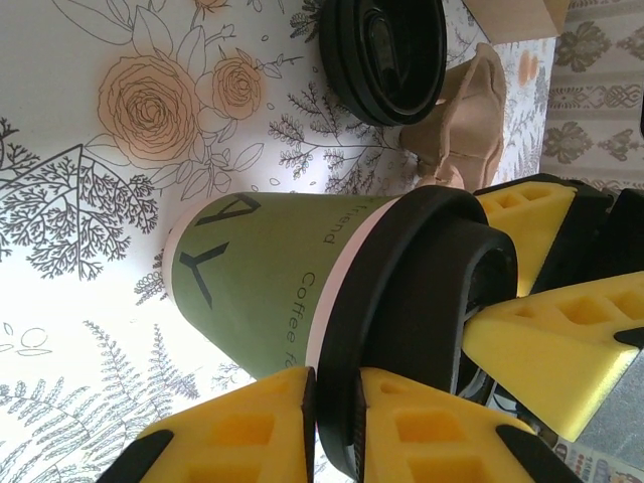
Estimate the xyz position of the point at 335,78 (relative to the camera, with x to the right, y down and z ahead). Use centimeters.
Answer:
(0.5, -8.3, 19.8)

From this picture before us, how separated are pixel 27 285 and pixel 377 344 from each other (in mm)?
118

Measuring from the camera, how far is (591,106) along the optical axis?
600mm

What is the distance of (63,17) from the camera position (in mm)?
122

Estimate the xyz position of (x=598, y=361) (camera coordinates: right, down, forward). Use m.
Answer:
(0.067, 0.029, 0.095)

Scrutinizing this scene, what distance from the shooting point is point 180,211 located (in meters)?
0.166

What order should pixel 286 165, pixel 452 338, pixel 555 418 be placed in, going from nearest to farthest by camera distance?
1. pixel 452 338
2. pixel 555 418
3. pixel 286 165

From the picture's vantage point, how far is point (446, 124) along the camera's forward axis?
0.788 ft

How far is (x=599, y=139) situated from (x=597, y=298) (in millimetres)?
637

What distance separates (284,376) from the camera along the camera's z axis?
0.276 feet

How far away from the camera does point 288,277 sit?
107mm

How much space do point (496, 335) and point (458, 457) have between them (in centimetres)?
6.1

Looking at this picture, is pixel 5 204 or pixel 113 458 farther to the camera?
pixel 113 458

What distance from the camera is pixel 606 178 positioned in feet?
2.026

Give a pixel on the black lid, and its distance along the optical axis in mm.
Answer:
[423,293], 89 mm

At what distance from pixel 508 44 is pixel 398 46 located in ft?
0.831

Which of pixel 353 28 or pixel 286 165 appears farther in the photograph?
pixel 286 165

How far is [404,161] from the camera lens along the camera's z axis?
0.972 feet
